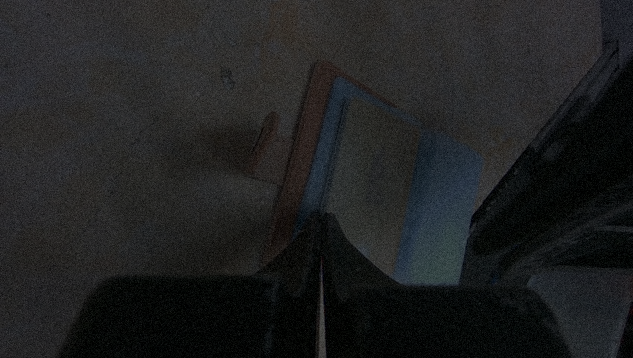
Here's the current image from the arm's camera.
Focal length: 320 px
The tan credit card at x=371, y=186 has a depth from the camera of 16.9 centimetres.
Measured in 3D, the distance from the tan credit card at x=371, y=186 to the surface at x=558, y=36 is 35.7 centimetres.
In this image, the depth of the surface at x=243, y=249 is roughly 13.6 centimetres.
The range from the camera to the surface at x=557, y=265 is 12.7 centimetres.
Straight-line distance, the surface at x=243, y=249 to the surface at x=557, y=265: 12.8 centimetres.
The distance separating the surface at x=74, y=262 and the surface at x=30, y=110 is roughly 4.8 centimetres.
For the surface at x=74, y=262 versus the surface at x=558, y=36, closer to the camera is the surface at x=74, y=262.
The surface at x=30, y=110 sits 9.3 centimetres from the camera.
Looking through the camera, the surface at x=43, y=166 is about 9.5 centimetres away.
